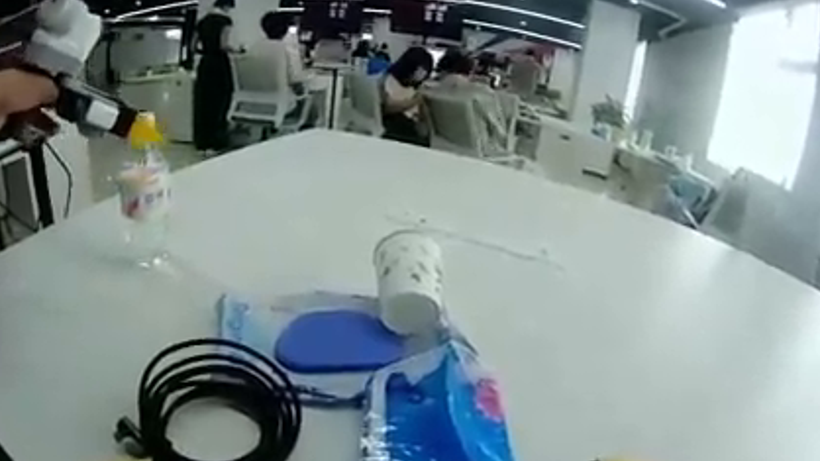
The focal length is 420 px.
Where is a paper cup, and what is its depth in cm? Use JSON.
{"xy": [409, 277], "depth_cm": 35.9}
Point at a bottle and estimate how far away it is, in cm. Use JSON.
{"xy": [142, 181], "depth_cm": 38.8}
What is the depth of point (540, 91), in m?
4.785
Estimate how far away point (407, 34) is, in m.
2.905
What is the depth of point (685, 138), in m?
3.580
